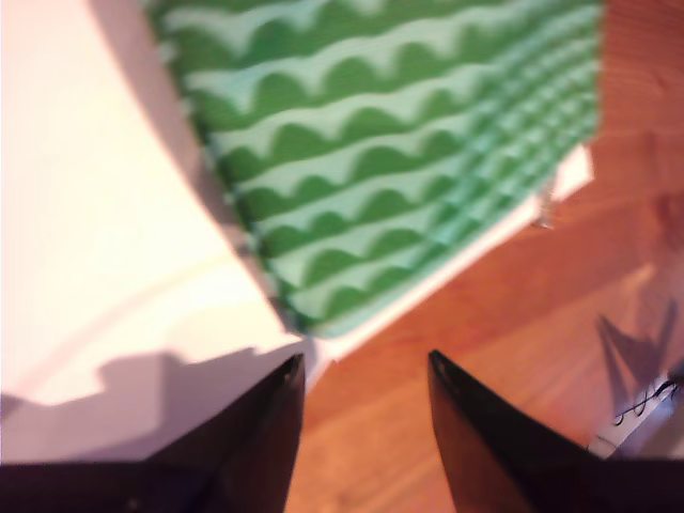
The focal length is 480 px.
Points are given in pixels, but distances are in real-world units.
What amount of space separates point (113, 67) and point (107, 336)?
2.67 inches

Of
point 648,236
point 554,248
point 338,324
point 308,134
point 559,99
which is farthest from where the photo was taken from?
point 648,236

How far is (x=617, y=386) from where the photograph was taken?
31.2 centimetres

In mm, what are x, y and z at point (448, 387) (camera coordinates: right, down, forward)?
(22, 28, 109)

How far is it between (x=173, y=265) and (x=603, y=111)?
279mm

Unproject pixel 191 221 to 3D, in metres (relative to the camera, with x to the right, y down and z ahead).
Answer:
(-0.044, -0.011, 0.135)

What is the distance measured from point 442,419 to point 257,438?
0.046 m

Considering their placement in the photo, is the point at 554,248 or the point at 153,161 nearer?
the point at 153,161

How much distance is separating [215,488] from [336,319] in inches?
3.04

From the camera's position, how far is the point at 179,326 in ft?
0.437

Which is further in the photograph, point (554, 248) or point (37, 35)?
point (554, 248)

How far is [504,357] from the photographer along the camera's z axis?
0.233m

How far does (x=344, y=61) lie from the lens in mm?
123

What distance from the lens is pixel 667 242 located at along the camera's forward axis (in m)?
0.367

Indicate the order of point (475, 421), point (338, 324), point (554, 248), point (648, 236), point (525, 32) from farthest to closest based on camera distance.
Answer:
point (648, 236) → point (554, 248) → point (525, 32) → point (338, 324) → point (475, 421)

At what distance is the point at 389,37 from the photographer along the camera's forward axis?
12.8 cm

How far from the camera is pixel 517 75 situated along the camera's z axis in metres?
0.173

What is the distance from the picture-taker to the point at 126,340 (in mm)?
125

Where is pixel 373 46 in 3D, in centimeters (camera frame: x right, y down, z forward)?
(0.6, -5.6, 12.6)

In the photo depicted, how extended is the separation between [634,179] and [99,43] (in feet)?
1.074

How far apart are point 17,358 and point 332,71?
0.101m

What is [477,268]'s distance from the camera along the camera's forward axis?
21.9 cm

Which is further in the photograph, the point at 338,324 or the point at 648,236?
the point at 648,236
